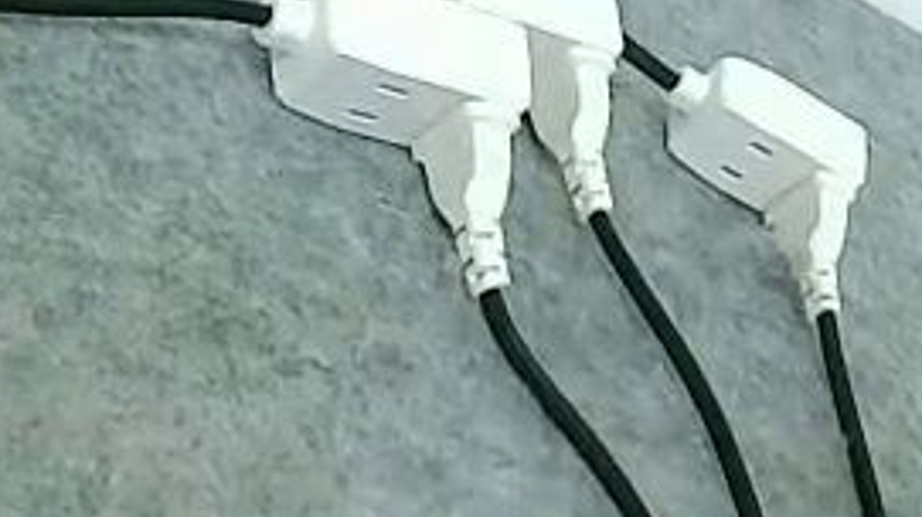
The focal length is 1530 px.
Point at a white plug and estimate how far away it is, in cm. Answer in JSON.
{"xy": [753, 137], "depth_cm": 40.4}
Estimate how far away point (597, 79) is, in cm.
36.3
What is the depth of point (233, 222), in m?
0.29
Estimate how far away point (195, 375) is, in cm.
26.4
